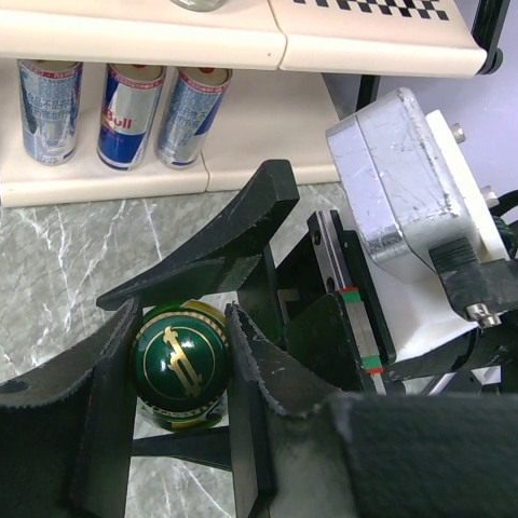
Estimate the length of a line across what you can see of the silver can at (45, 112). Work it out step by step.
Physical span ≈ 4.9 cm
Edges: (22, 112), (77, 112)
Span in the image = 77 − 22 = 55 px
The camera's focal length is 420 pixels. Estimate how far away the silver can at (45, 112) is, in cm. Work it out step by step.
Distance from the camera = focal length × physical span ÷ span in the image = 420 × 4.9 ÷ 55 = 37.4 cm
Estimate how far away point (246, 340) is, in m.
0.116
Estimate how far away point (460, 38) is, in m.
0.405
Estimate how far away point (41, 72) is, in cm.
33.3
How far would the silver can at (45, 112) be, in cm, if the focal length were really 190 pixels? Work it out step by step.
Distance from the camera = focal length × physical span ÷ span in the image = 190 × 4.9 ÷ 55 = 16.9 cm
